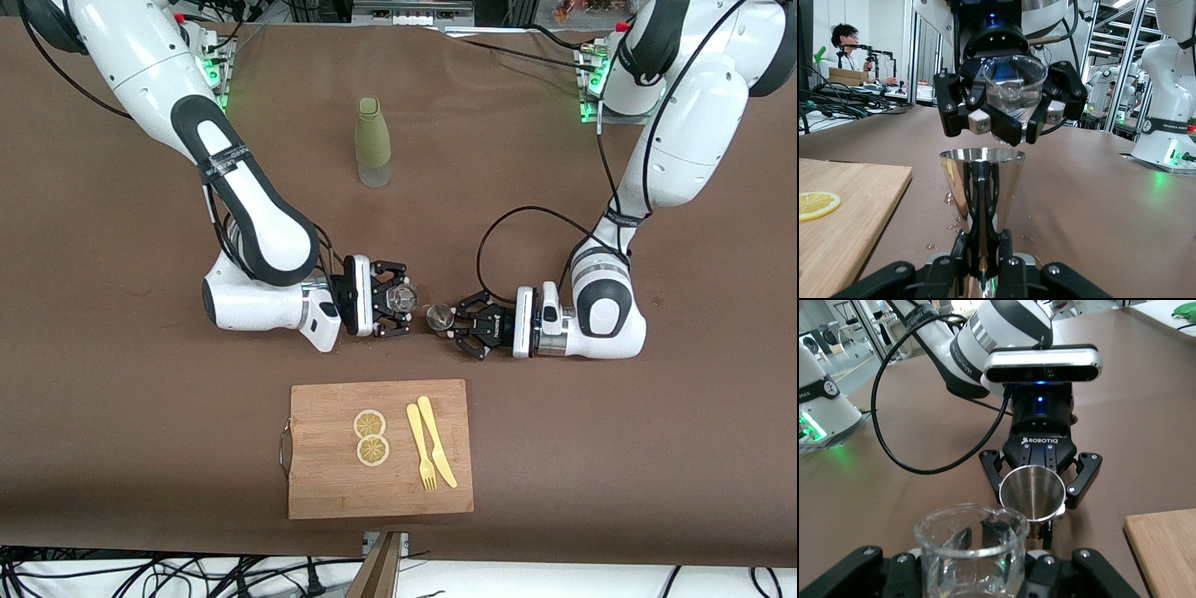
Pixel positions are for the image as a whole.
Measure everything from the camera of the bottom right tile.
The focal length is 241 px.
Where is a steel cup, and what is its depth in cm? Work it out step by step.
Location: (1034, 493)
Edge pixels: (1005, 476), (1060, 507)
Size in pixels = √((1060 - 1005)² + (507 - 476)²) = 63 px
Real size ≈ 4.7 cm
Distance = focal length · real size / size in pixels = 241 · 4.7 / 63 = 18.0 cm
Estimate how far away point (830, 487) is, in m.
0.494
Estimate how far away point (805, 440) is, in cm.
65.5
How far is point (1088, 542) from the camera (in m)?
0.279
